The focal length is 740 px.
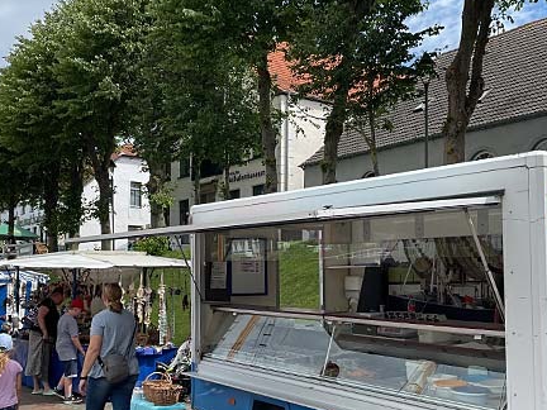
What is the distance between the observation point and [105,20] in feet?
79.0

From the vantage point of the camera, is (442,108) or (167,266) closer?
(167,266)

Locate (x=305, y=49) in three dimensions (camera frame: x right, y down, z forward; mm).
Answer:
(684, -3308, 16095)

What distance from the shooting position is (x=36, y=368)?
460 inches

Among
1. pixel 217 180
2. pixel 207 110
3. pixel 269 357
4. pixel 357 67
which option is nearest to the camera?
pixel 269 357

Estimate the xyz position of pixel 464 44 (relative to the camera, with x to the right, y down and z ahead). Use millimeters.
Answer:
(3336, -2799, 13295)

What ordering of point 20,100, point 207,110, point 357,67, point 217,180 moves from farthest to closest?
point 217,180, point 20,100, point 207,110, point 357,67

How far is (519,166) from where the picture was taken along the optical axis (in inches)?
192

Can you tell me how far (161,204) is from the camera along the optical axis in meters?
23.8

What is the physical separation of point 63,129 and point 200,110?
7.19 metres

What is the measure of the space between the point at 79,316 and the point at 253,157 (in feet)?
69.0

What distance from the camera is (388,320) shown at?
6.98 metres

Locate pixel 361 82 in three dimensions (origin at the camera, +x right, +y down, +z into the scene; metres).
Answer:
(1.97, -2.73, 16.86)

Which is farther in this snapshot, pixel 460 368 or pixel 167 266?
pixel 167 266

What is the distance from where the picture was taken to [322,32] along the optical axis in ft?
52.0

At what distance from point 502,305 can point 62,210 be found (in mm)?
27493

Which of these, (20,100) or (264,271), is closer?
(264,271)

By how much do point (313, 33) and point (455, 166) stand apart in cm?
1095

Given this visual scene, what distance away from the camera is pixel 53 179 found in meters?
33.5

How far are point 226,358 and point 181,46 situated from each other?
460 inches

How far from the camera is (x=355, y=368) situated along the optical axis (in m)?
6.72

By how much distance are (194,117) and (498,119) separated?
30.9 feet

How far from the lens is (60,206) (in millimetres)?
33096
